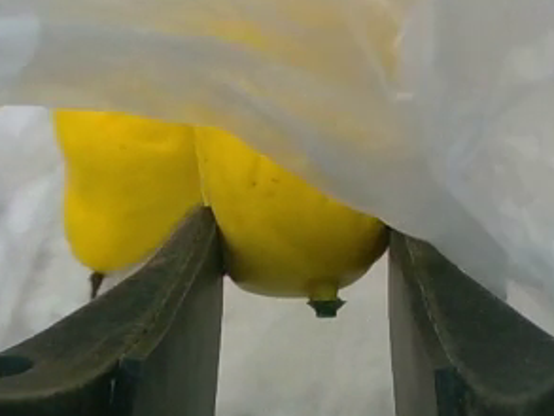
pixel (x=118, y=314) depth value ... 9.6 cm
depth reading for pixel (x=6, y=129) ... 33.5 cm
camera depth of pixel (x=220, y=286) ... 13.4 cm
pixel (x=142, y=314) distance from viewpoint ... 9.6 cm
